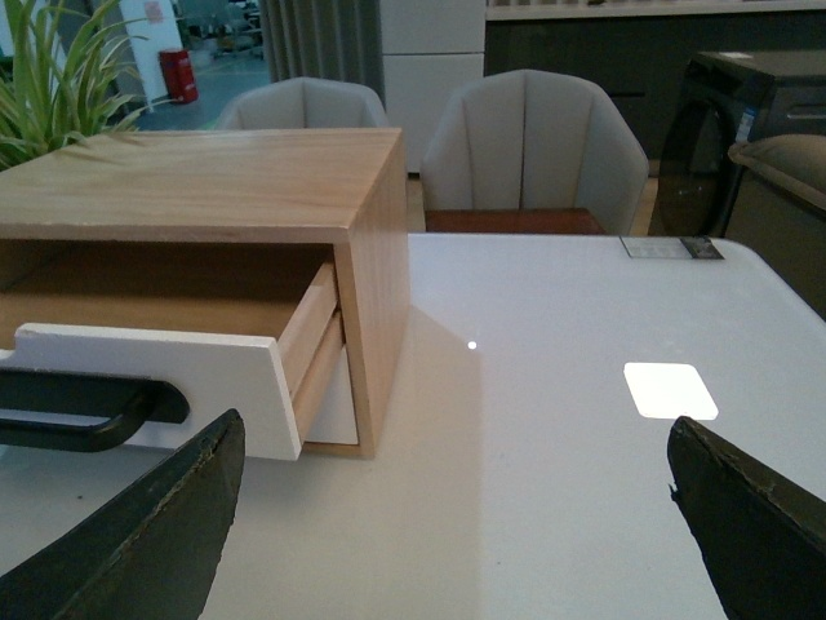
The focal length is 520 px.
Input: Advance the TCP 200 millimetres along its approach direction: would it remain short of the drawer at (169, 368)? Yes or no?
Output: No
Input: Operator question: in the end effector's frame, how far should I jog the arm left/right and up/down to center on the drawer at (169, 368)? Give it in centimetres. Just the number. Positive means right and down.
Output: [-13.1, 8.3]
